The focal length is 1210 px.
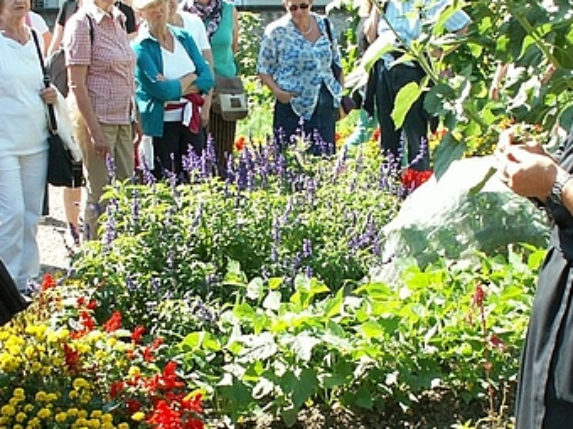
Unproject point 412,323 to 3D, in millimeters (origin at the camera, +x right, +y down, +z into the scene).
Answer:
(480, 419, 4588)

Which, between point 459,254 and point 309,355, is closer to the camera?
point 309,355

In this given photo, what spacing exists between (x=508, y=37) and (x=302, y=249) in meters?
2.16

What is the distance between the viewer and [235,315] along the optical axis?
4.77 m

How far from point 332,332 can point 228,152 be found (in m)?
4.00

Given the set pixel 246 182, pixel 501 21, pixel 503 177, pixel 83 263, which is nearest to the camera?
pixel 503 177

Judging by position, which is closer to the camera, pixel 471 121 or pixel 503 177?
pixel 503 177

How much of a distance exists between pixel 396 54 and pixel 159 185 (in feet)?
10.4

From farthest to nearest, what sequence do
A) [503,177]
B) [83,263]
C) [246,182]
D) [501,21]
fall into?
[246,182], [83,263], [501,21], [503,177]

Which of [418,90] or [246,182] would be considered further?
[246,182]

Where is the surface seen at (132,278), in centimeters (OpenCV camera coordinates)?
(-67, 28, 529)

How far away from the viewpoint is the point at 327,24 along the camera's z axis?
8.73 meters

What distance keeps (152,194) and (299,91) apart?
2.69 meters

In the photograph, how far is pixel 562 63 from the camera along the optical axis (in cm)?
374

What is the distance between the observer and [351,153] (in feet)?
25.6

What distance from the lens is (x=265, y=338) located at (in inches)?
174

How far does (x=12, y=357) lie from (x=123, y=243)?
3.71 feet

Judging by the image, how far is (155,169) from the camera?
7584mm

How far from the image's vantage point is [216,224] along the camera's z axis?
18.8 ft

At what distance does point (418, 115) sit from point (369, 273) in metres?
2.96

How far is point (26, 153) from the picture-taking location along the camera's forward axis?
6.43m

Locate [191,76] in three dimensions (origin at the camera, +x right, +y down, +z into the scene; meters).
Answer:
(-0.57, -0.83, 7.39)

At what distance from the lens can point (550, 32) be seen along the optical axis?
3.75m
